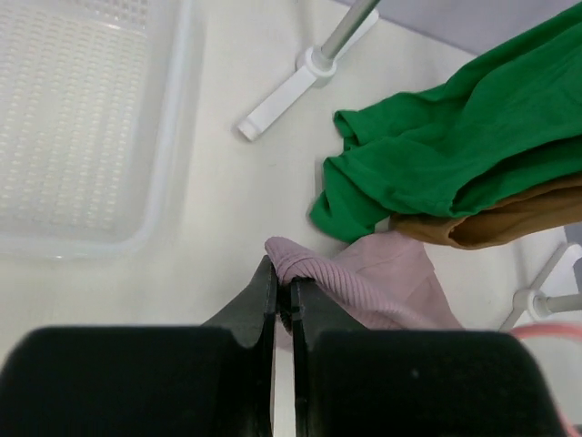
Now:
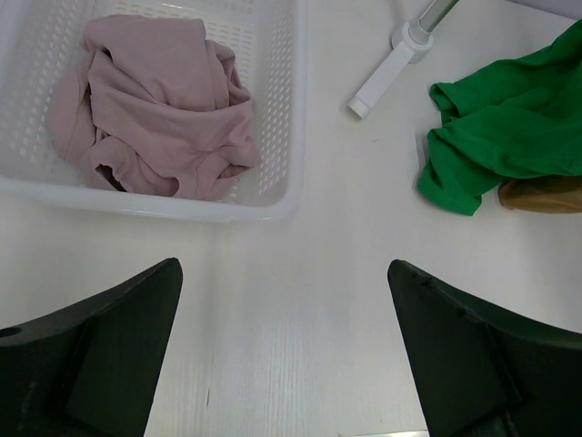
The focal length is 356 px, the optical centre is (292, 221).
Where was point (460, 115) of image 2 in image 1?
[360, 143]
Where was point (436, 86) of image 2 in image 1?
[339, 113]
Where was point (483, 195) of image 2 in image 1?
[376, 224]
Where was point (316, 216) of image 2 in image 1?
[198, 242]
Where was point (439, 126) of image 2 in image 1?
[338, 153]
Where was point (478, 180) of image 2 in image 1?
[371, 210]
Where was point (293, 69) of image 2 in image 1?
[165, 93]
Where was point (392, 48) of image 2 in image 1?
[295, 71]
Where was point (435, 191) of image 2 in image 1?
[324, 220]
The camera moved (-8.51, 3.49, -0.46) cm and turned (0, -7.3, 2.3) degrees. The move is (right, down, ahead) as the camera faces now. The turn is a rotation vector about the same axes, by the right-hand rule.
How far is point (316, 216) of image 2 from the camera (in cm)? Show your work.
Same point in image 1: (198, 242)
Lens distortion: small
With the camera's turn undone = (198, 242) rotated by (0, 7.3, -2.3) degrees = (246, 244)
Parallax in x = 246 - 316 = -70 px
Pixels from centre = 246 - 292 = -46 px
Depth = (focal length * move right - pixels from centre * move ahead) / parallax = (356 * (-8.51) - (-46) * (-0.46)) / (-70) = (-3029.56 - 21.16) / (-70) = -3050.72 / (-70) = 43.6 cm
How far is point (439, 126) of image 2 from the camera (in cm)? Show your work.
Same point in image 1: (338, 153)
Lens distortion: small
With the camera's turn undone = (338, 153) rotated by (0, 7.3, -2.3) degrees = (382, 149)
Parallax in x = 382 - 439 = -57 px
Pixels from centre = 382 - 292 = 90 px
Depth = (focal length * move right - pixels from centre * move ahead) / parallax = (356 * (-8.51) - 90 * (-0.46)) / (-57) = (-3029.56 - (-41.4)) / (-57) = -2988.16 / (-57) = 52.4 cm
